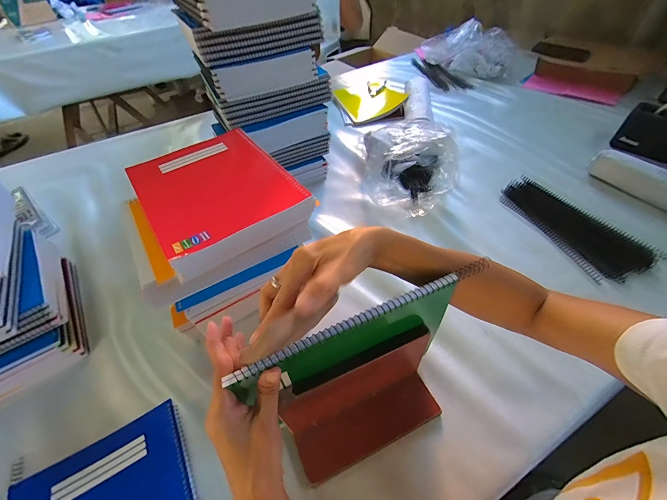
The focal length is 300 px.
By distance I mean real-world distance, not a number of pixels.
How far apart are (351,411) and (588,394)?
345mm

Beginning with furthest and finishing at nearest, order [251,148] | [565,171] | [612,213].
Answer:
[565,171]
[612,213]
[251,148]

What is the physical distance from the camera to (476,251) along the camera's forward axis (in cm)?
67.0

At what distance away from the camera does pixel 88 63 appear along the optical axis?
6.748 feet

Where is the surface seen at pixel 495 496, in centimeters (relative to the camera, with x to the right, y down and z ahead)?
(19.7, 30.1, 36.6)

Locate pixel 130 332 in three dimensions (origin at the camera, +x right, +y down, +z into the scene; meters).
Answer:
(-0.364, 0.149, 0.538)

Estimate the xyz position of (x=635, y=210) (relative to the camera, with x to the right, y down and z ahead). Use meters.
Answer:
(0.678, -0.089, 0.674)

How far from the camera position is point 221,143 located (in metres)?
0.527

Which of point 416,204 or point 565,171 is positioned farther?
point 565,171

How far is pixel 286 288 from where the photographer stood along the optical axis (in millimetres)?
274

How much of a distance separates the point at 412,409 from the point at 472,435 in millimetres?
83

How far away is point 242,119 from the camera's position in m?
0.654

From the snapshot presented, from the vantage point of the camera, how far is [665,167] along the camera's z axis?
0.711 meters

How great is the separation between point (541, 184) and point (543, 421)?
1.875 ft

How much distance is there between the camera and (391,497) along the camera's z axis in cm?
36.8

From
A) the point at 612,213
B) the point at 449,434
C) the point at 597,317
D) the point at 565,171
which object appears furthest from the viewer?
the point at 565,171

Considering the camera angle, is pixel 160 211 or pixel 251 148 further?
pixel 251 148

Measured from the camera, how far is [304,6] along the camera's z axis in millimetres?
580

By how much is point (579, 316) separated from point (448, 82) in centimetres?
114.6

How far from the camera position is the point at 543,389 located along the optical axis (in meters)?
0.450

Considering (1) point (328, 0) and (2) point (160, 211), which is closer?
(2) point (160, 211)

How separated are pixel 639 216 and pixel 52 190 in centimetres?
147.3

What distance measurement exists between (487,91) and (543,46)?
45.6 centimetres
